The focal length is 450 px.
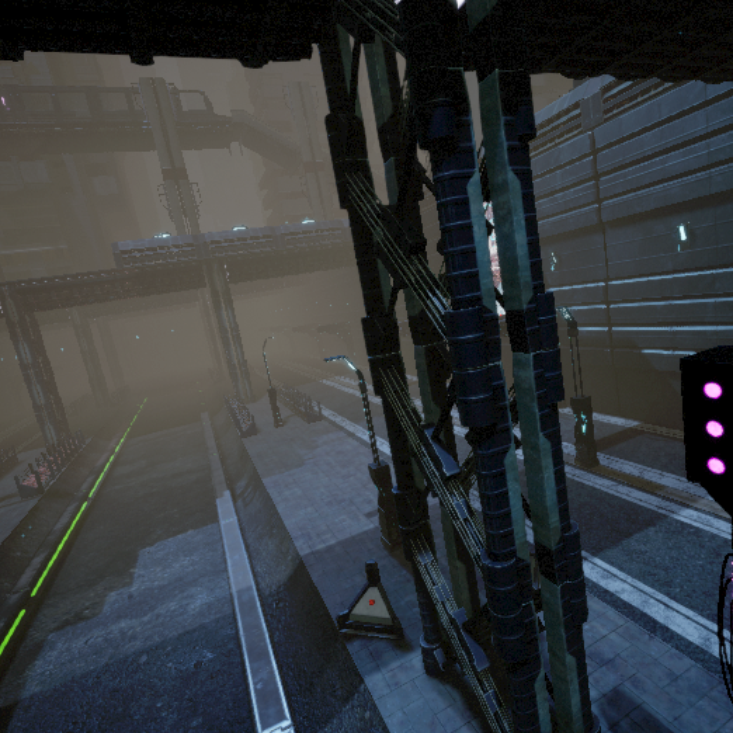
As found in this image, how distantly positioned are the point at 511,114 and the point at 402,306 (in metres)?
31.7

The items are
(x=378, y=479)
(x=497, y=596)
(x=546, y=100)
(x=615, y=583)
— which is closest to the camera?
(x=497, y=596)

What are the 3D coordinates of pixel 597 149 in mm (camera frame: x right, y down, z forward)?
(9146, -8543, 17428)

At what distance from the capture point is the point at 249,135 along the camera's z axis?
49806mm

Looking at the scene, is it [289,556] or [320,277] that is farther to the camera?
[320,277]

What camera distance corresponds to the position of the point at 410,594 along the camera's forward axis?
414 inches

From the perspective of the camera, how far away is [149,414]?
48.9m

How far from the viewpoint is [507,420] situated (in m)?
5.01

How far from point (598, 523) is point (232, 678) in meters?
9.99

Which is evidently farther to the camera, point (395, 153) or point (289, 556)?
point (289, 556)

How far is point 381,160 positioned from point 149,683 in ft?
219

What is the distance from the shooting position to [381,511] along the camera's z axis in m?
12.5

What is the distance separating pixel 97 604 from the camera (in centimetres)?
1480

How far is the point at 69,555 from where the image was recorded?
18790mm

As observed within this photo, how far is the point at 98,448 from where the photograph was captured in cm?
3541

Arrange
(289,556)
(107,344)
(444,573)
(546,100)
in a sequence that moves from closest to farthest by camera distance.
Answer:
(444,573) < (289,556) < (546,100) < (107,344)

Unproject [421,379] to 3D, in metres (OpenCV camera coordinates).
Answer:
(0.97, 0.24, 7.71)

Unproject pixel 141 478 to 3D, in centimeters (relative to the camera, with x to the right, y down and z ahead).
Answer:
(-1332, 667, 2733)

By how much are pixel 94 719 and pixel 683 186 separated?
22.3 metres

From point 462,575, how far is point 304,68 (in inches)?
2791

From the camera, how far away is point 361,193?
660 cm

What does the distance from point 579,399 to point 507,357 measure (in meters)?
10.8
